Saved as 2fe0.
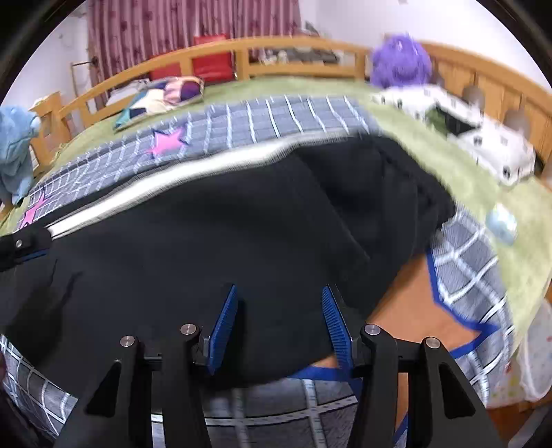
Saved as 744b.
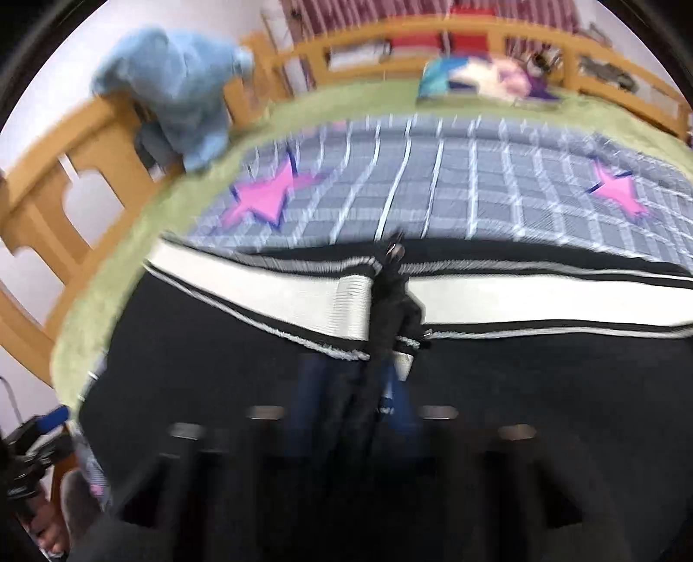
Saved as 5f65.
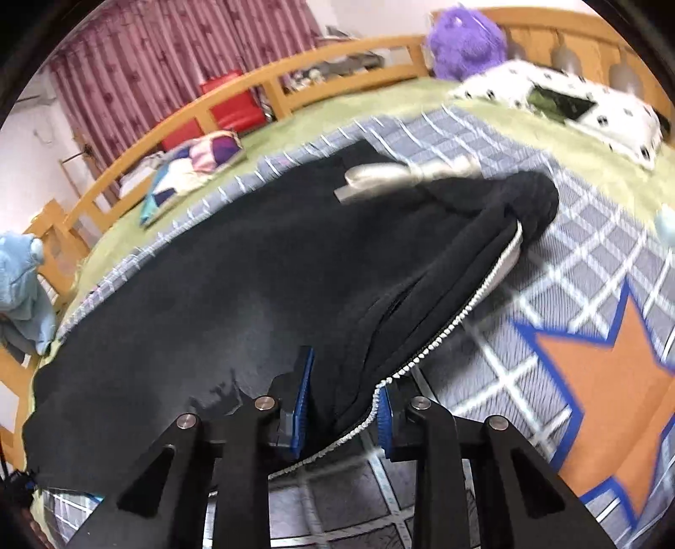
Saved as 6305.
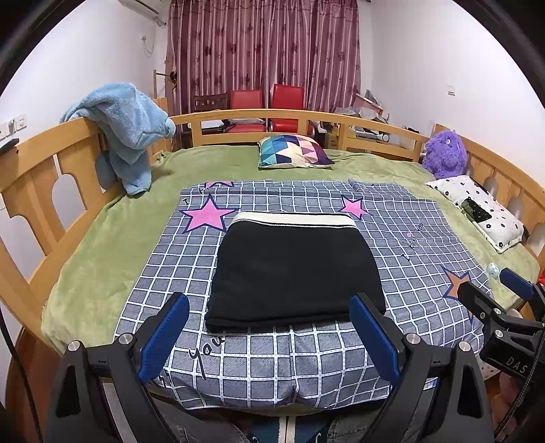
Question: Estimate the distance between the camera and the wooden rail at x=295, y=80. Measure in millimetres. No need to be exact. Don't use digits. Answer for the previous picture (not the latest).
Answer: one thousand three hundred sixty-three millimetres

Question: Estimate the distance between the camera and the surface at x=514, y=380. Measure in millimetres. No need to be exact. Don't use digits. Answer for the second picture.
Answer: one hundred eleven millimetres

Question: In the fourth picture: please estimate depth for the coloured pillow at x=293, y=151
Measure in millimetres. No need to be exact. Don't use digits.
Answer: nine hundred fifty-four millimetres

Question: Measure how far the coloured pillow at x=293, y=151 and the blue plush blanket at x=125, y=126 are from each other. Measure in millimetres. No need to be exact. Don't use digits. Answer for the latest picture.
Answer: seven hundred forty-nine millimetres

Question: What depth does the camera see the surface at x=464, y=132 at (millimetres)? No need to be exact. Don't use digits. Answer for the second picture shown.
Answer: two hundred seventy-four millimetres

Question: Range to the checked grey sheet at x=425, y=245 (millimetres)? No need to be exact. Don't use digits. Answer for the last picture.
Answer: five hundred twenty-seven millimetres

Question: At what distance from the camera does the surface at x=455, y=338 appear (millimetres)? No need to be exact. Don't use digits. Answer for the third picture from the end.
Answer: one hundred thirty-four millimetres

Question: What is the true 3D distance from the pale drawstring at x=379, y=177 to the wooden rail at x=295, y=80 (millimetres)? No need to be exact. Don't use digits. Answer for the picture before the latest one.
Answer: one thousand seven hundred seventy-four millimetres

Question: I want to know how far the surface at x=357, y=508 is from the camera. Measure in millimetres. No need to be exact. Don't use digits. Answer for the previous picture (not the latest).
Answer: one hundred millimetres

